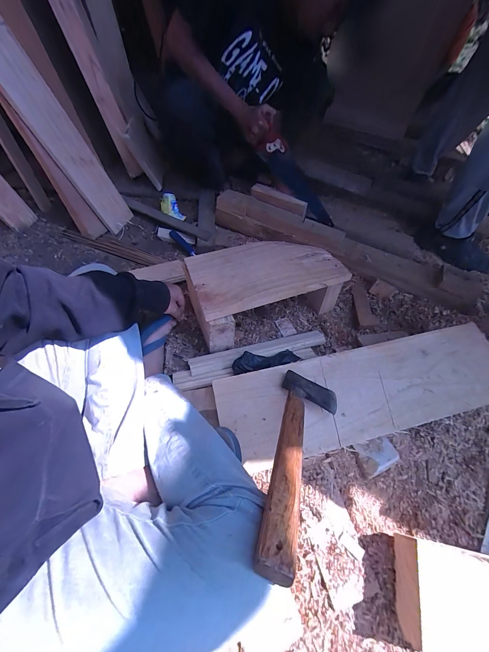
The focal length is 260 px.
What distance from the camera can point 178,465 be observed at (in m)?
0.379

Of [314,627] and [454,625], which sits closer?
[454,625]

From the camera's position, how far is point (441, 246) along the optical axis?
107.8cm

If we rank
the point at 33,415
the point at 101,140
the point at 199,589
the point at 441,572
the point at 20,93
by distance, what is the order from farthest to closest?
the point at 101,140 > the point at 20,93 > the point at 441,572 > the point at 33,415 > the point at 199,589

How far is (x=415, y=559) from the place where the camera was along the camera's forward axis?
0.384m

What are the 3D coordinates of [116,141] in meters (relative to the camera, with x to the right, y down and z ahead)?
(-0.465, -0.669, 0.943)

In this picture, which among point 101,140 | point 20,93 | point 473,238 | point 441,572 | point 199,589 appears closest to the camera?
point 199,589

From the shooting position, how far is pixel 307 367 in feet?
1.805

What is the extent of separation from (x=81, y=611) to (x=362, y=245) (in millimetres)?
1008

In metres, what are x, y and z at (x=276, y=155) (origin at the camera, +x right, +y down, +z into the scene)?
(0.111, -0.586, 0.892)

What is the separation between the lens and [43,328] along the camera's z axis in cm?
39.4

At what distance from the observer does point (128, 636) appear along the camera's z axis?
24.9 centimetres

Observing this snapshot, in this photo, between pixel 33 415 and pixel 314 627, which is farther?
pixel 314 627

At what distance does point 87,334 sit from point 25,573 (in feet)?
0.959

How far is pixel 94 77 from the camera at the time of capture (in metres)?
0.839

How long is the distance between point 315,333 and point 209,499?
45.4cm

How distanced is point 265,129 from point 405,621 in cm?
112.9

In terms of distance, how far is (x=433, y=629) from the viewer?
1.116 feet

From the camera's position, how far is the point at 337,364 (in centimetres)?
56.7

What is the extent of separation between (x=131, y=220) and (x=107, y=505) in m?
0.858

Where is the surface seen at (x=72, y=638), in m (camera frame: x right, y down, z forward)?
(-0.167, 0.305, 0.253)

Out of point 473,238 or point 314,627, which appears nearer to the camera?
point 314,627

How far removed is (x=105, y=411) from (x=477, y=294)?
3.303ft
